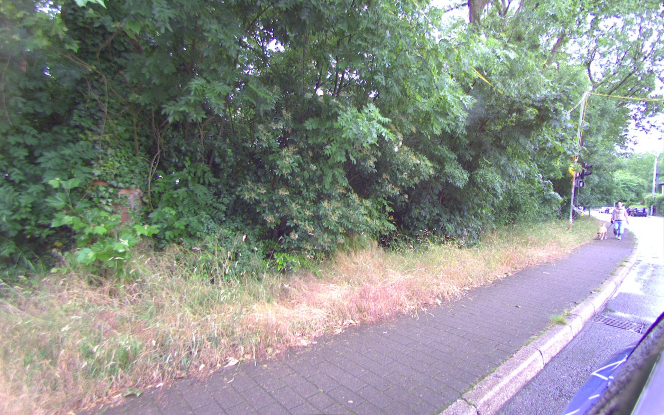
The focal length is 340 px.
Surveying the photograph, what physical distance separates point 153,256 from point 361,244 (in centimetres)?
348

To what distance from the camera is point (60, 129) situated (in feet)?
12.4

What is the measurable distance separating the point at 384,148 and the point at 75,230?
4.45 m

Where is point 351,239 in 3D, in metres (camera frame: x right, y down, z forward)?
(0.44, 0.63, 6.29)

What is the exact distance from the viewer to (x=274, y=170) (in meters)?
4.11

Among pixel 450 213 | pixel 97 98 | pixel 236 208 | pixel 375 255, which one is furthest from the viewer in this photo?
pixel 450 213

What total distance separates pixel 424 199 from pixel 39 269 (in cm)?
670

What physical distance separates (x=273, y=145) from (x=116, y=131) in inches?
69.7

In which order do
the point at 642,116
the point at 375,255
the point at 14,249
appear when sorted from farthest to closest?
the point at 642,116 > the point at 375,255 > the point at 14,249

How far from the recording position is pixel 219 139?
4397 mm

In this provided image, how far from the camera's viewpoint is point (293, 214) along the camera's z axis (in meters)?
4.61

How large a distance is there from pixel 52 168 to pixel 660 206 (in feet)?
272

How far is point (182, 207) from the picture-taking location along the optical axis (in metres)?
4.36

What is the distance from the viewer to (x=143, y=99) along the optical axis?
369 cm

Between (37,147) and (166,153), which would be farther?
(166,153)

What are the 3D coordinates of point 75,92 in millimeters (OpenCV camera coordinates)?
(-2812, -1197, 3830)

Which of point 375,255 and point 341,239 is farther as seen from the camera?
point 375,255

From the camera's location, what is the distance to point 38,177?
3.48m

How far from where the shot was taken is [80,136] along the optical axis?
379 centimetres

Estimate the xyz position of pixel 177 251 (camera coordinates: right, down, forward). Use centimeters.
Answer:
(-190, 58, 434)

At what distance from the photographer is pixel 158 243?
4.26 meters

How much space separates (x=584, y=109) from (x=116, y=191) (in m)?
17.2

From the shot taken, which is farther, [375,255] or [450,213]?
[450,213]
